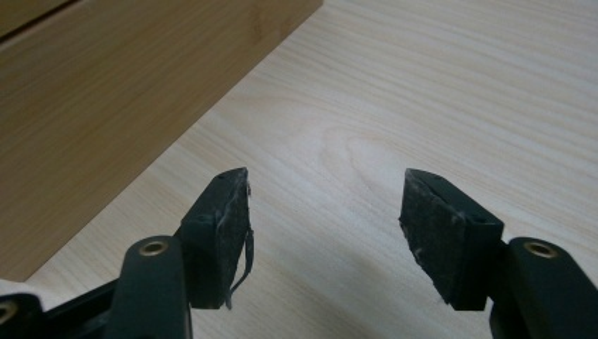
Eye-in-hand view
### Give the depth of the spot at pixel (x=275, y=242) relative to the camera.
5.1 inches

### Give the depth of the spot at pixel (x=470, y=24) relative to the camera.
7.9 inches

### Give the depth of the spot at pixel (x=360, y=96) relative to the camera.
6.7 inches

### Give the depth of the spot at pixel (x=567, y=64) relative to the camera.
7.1 inches

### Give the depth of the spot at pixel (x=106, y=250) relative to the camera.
5.1 inches

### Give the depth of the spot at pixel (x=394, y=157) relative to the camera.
5.9 inches

